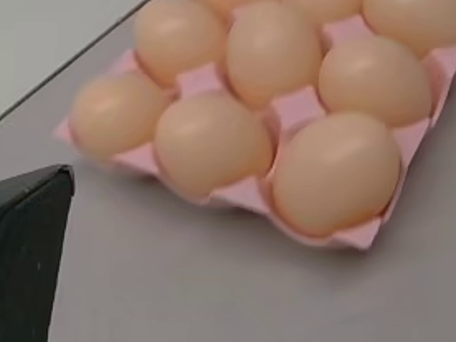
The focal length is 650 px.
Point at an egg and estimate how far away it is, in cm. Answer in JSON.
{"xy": [337, 171], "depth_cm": 21.2}
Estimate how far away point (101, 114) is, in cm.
24.4
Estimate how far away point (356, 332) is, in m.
0.208
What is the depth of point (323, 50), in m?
0.264
